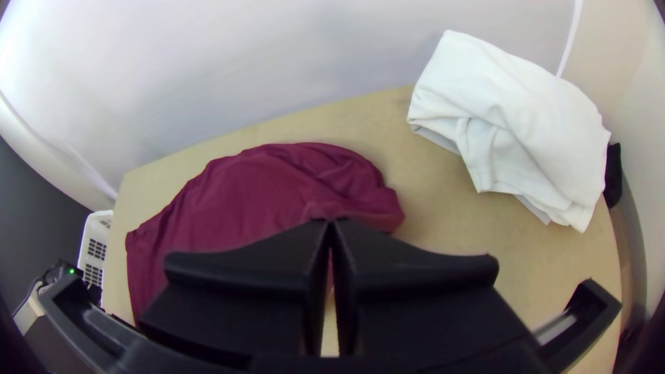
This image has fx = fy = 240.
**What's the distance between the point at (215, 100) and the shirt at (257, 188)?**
285 millimeters

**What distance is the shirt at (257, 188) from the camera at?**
366 millimeters

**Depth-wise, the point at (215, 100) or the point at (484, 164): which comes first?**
The point at (484, 164)

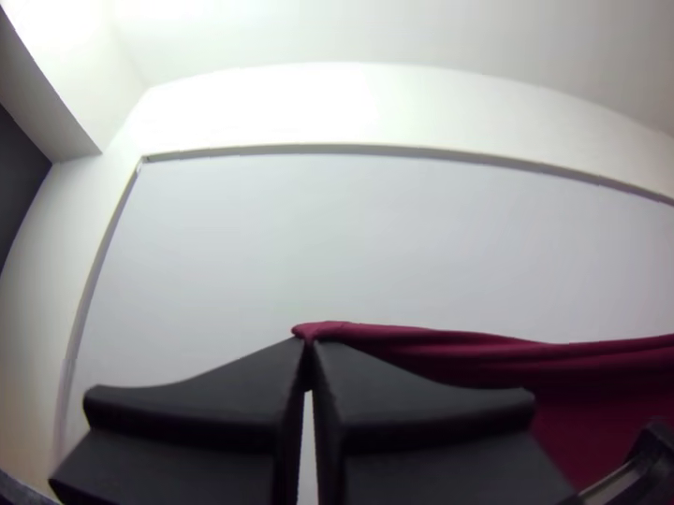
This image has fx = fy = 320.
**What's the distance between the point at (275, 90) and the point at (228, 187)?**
377 millimeters

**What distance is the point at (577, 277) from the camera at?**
554 millimeters

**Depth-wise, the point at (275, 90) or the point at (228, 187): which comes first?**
The point at (228, 187)

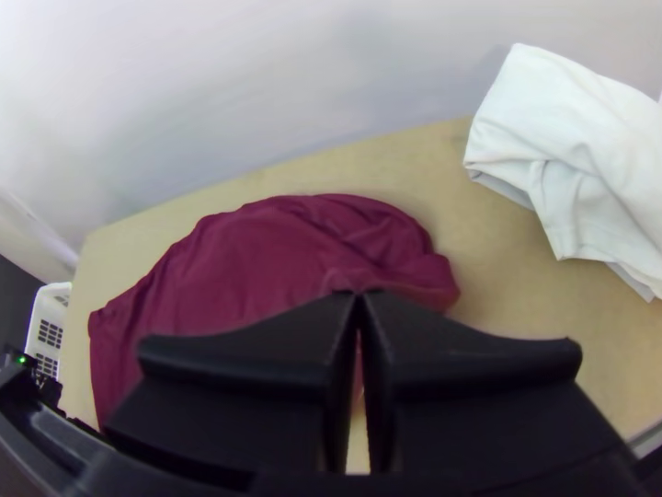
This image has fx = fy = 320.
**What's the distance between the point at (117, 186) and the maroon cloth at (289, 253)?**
549 millimeters

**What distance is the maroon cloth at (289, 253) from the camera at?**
362 millimeters

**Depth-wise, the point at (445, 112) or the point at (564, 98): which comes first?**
The point at (564, 98)

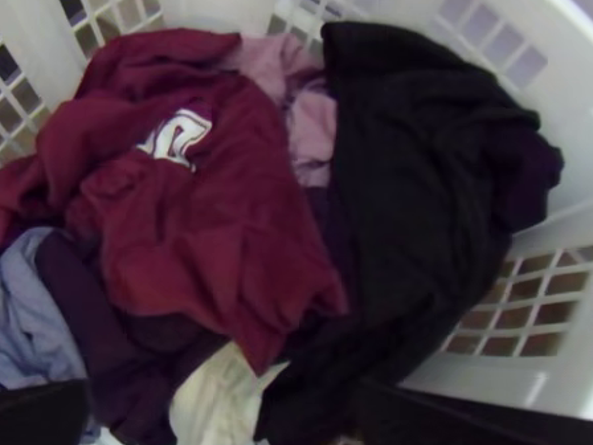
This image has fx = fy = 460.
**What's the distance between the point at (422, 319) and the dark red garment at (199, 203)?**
152 millimeters

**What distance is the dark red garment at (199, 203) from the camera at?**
275 millimeters

